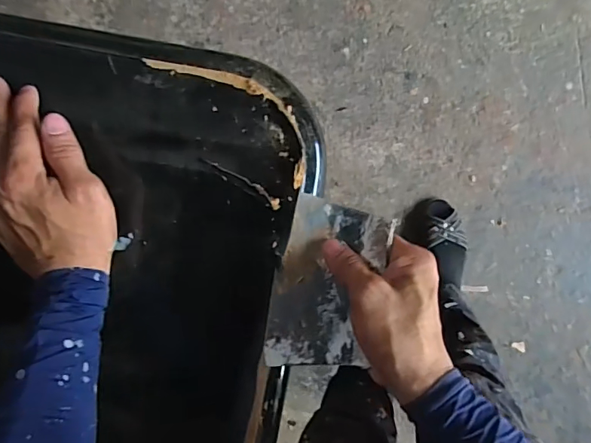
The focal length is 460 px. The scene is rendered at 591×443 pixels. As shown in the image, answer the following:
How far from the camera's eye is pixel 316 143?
1.272 ft

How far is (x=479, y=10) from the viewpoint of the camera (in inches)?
42.13

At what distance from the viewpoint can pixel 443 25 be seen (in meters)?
1.075

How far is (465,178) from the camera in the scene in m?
1.115

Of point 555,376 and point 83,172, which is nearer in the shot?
point 83,172

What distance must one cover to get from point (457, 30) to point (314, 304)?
93.1 centimetres

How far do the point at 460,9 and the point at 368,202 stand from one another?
0.491 meters

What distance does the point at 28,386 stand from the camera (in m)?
0.295

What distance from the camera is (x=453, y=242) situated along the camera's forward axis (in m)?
1.075

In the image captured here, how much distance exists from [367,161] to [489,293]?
0.442 metres

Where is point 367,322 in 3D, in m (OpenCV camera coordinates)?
(0.050, 0.071, 0.326)

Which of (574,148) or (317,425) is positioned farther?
(574,148)

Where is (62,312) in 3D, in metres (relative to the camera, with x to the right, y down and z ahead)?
(-0.163, 0.064, 0.325)

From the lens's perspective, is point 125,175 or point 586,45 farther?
point 586,45

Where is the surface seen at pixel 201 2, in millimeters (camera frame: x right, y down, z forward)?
(-219, -512, 1085)

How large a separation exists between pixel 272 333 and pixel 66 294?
162 millimetres

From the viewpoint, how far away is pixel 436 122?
1.101 m

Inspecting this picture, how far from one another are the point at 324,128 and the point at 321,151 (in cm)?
73.6

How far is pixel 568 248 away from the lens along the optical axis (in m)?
1.124

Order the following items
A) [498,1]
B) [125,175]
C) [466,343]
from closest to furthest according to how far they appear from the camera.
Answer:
[125,175]
[466,343]
[498,1]

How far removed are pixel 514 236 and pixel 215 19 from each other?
88.1cm

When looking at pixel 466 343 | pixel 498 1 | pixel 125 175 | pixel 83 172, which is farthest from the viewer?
pixel 498 1

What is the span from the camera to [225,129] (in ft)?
1.243
